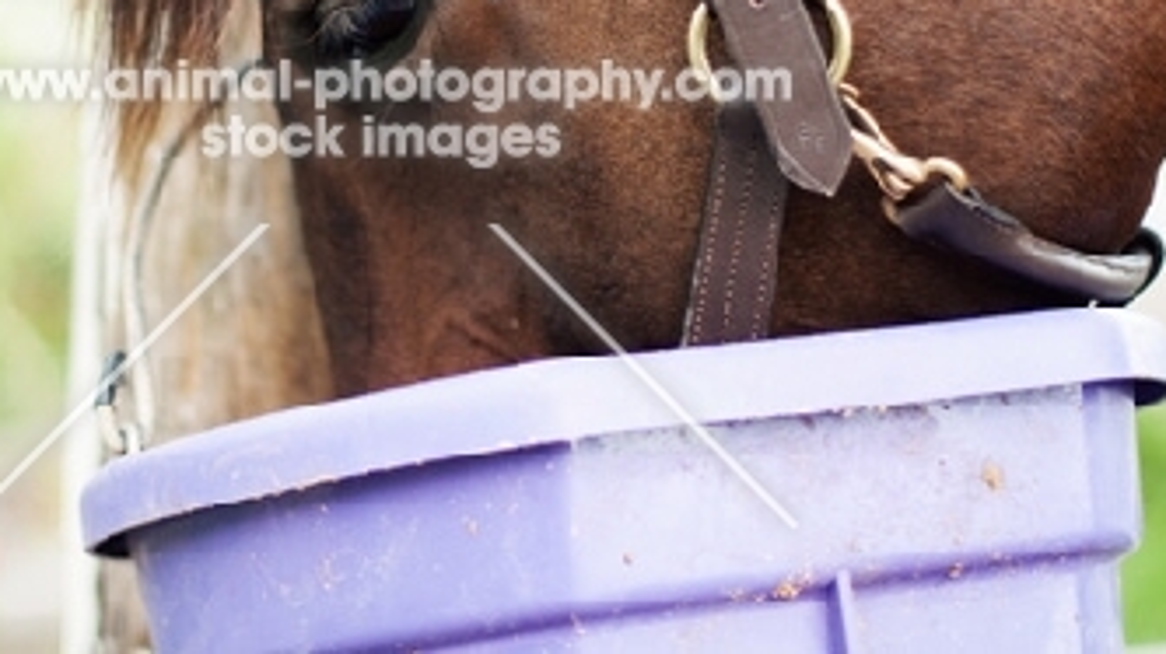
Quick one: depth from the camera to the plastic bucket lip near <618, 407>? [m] 0.852 m.
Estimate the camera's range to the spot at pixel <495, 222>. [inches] 39.9 in.
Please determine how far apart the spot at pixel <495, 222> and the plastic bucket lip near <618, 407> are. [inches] 6.7 in.
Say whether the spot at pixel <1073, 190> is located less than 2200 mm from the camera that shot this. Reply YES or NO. YES.
